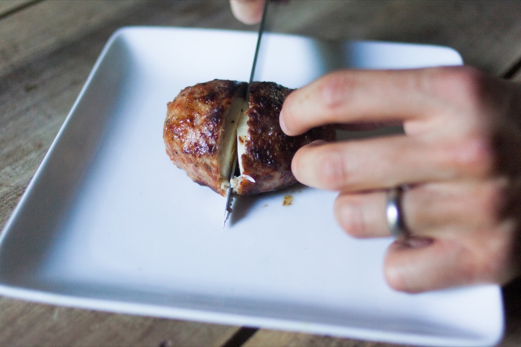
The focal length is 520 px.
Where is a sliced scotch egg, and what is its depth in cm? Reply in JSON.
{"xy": [233, 132], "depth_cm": 27.6}
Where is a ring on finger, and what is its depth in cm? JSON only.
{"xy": [395, 213], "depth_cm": 20.5}
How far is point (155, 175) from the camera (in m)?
0.292
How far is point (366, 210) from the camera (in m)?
0.210
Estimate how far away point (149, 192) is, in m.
0.284
